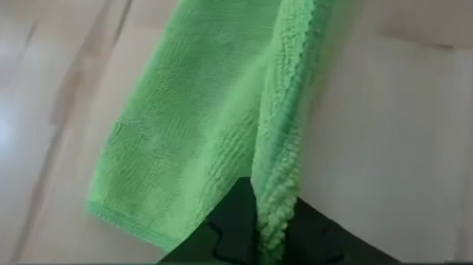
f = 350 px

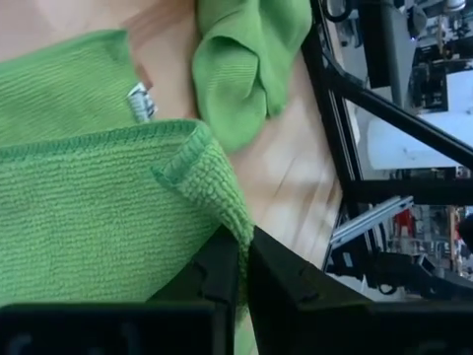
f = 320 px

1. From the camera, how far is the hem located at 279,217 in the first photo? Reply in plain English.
Estimated at 8.0 cm.
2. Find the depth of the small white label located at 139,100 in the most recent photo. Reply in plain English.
I'd estimate 20.2 cm.
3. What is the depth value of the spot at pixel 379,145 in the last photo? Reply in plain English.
395.3 cm.
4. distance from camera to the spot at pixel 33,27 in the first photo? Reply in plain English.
It's roughly 19.3 cm from the lens.
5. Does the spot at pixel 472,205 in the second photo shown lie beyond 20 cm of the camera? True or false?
True
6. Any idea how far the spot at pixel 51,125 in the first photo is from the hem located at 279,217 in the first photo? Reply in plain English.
My estimate is 14.4 cm.
